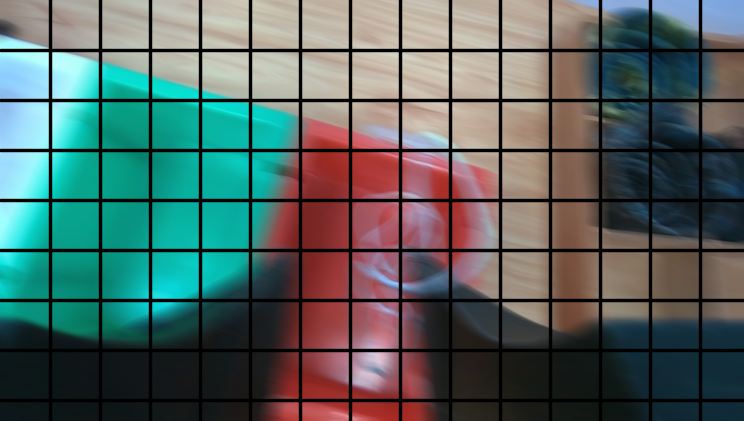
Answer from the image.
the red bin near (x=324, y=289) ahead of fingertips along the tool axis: 51 millimetres.
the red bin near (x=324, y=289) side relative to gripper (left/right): Left.
